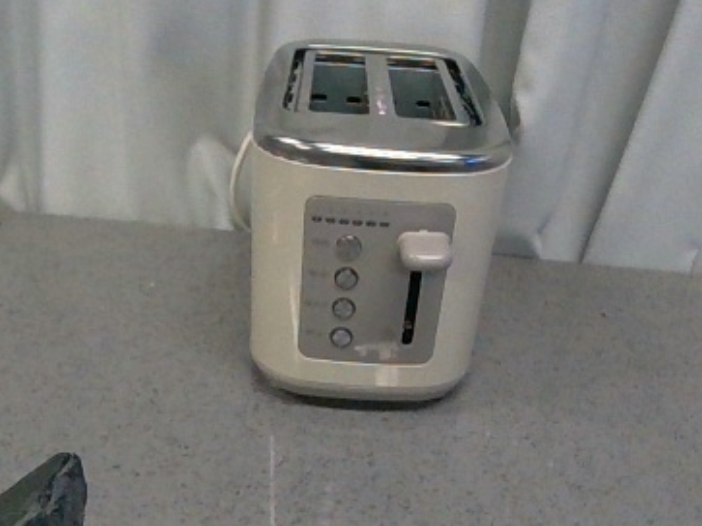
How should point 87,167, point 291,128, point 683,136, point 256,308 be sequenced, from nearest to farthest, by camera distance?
point 291,128 < point 256,308 < point 683,136 < point 87,167

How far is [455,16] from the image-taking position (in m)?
0.62

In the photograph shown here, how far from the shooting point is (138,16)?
25.57 inches

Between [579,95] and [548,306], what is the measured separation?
17.3cm

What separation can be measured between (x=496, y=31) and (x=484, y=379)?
28.6 cm

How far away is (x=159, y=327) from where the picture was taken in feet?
1.92

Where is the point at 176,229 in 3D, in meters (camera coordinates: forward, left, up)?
(0.743, 0.167, 0.031)

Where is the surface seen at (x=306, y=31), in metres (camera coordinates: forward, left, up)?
(0.643, 0.037, 0.185)

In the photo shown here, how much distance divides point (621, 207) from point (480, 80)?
219 millimetres

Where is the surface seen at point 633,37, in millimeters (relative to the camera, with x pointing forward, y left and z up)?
(637, -223, 177)

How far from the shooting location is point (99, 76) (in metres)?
0.69

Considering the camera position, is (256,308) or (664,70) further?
(664,70)

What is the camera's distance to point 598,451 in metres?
0.49

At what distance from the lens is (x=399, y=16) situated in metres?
0.63

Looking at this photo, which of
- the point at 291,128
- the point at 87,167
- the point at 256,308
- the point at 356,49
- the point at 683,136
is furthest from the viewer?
the point at 87,167

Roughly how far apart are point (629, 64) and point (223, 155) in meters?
0.35

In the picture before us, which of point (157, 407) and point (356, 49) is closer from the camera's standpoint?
point (157, 407)

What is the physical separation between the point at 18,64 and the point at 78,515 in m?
0.69

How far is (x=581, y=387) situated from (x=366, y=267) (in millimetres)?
208

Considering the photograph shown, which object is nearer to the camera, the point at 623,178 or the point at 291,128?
the point at 291,128

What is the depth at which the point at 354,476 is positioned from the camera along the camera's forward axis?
455mm

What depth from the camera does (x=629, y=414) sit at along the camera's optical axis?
1.745 ft

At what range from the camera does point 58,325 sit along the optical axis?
1.902 ft
